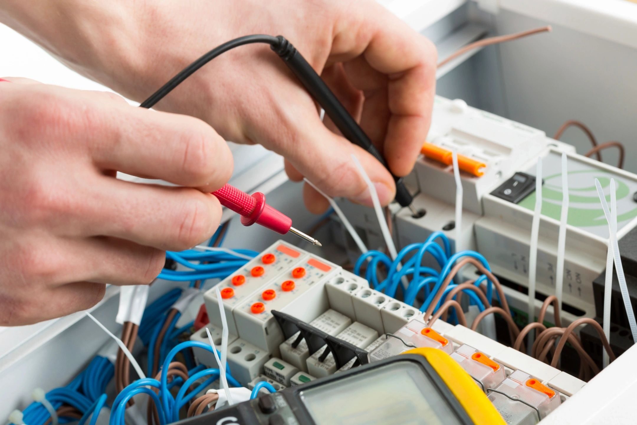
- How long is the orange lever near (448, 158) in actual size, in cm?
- Maybe 3.1 centimetres.
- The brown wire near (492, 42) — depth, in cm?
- Its depth is about 54.1 centimetres.
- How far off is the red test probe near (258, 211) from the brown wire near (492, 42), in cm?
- I get 22.4 centimetres.
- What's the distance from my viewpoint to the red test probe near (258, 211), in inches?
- I'd say 14.6 inches.
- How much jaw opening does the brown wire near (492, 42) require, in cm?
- The brown wire near (492, 42): about 0.3 centimetres.
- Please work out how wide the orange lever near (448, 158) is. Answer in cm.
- Roughly 0.5 centimetres.
